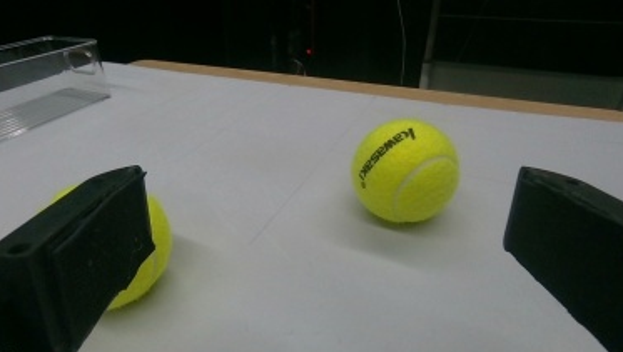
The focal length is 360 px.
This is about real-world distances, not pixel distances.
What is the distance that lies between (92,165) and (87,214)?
293 mm

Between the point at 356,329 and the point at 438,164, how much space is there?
10.1 cm

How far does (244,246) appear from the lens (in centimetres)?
22.9

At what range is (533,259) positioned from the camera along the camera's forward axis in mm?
86

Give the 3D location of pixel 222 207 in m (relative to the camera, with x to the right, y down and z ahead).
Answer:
(-0.065, 0.023, 0.264)

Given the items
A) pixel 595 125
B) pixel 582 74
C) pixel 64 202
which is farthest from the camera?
pixel 582 74

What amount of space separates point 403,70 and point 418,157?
150.1 cm

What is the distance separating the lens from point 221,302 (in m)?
0.193

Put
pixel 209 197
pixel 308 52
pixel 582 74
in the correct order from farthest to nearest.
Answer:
pixel 308 52, pixel 582 74, pixel 209 197

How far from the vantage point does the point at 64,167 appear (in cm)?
31.4

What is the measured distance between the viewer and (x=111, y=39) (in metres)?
1.134

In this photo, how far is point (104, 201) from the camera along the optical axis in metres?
0.071

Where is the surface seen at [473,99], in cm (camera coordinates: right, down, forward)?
(20.1, -9.6, 45.8)

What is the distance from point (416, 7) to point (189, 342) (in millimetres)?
1556

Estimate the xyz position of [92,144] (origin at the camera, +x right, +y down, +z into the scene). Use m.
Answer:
(-0.220, -0.032, 0.353)

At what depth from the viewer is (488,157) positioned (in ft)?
1.046

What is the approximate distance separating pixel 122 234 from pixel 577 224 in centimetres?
9.2

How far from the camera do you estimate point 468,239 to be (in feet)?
0.765

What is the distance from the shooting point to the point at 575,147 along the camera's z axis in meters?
0.332

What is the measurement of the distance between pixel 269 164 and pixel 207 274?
0.415ft

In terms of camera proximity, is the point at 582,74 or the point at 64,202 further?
the point at 582,74

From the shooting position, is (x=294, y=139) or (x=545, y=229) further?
(x=294, y=139)

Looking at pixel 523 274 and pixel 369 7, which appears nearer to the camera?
pixel 523 274
